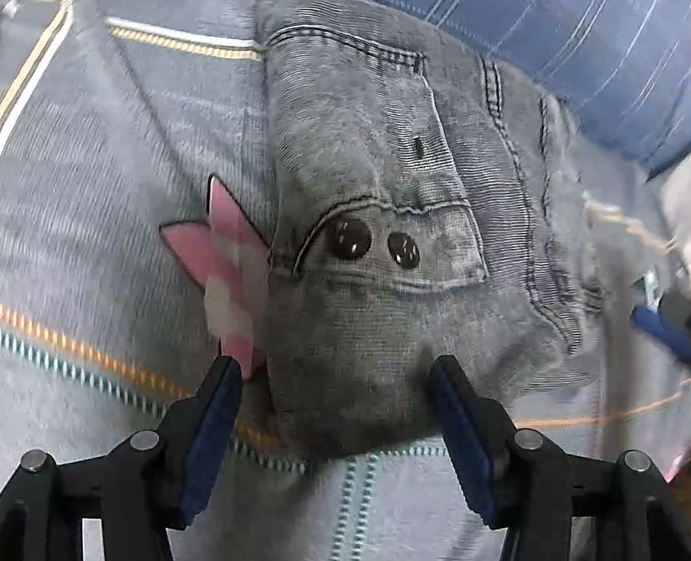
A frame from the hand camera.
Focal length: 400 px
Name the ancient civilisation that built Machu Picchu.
The Inca
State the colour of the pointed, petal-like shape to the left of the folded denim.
The pointed shape is pink.
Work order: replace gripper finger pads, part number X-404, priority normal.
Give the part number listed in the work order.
X-404
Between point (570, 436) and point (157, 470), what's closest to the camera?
point (157, 470)
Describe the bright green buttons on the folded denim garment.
The buttons are dark, not green.
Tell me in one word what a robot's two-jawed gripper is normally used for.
Grasping
